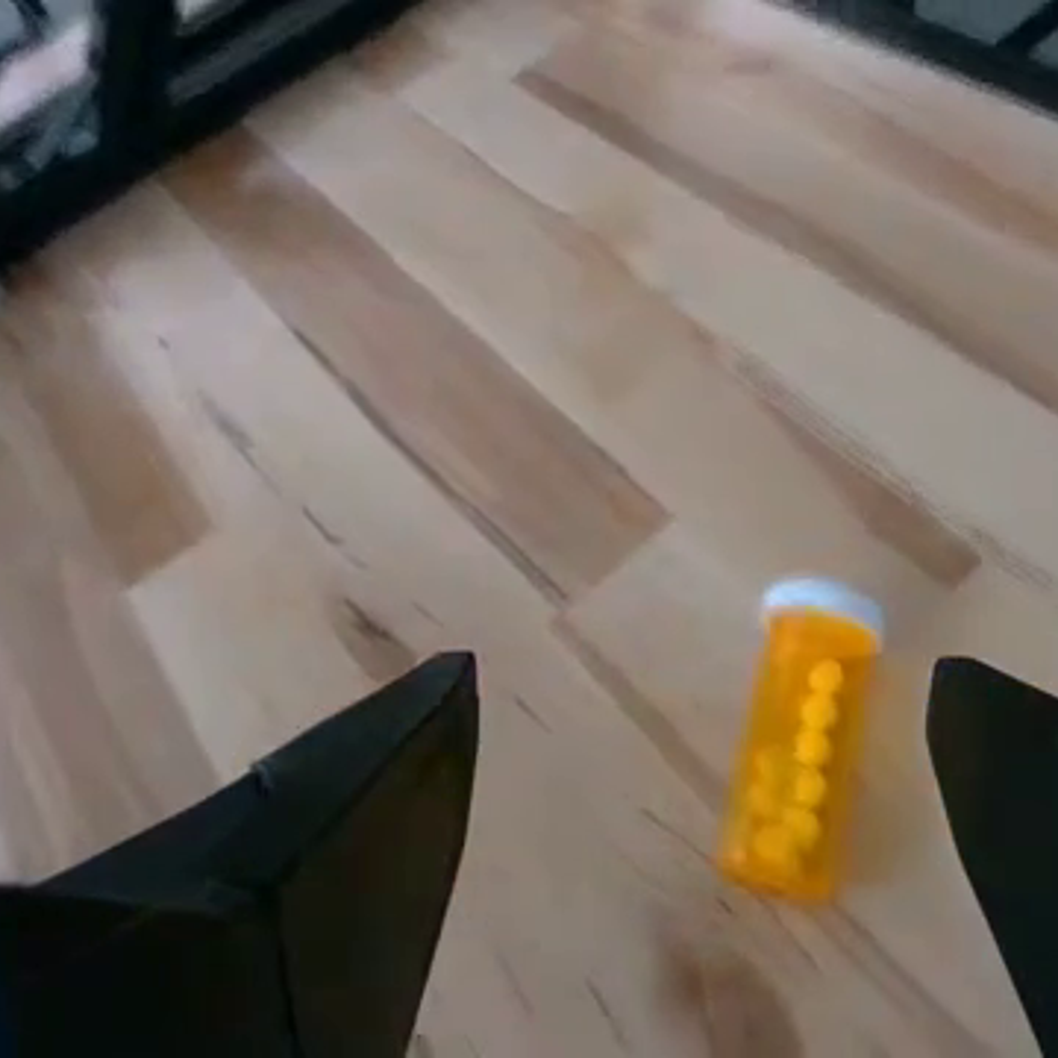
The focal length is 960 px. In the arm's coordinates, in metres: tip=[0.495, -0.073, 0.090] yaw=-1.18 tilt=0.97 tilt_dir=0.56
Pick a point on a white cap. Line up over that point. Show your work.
White cap: at (830, 601)
Spot straight below the gripper: (814, 911)
Error right in the picture ~ 0.012 m
Error up in the picture ~ 0.057 m
Picture right, in the arm's axes = (cos(yaw), sin(yaw)) = (cos(-1.18), sin(-1.18)) = (0.381, -0.925)
Picture up, in the arm's axes = (-sin(yaw), cos(yaw)) = (0.925, 0.381)
Move = error right * picture right + error up * picture up = 0.012 * (0.381, -0.925) + 0.057 * (0.925, 0.381) = (0.057, 0.011) m
Goal = tip + move = (0.495, -0.073) + (0.057, 0.011) = (0.552, -0.062) m
Length of the move = sqrt(0.057**2 + 0.011**2) = 0.058 m
Lined up before moving (within 0.02 m)? 0.058 >= 0.02, so no
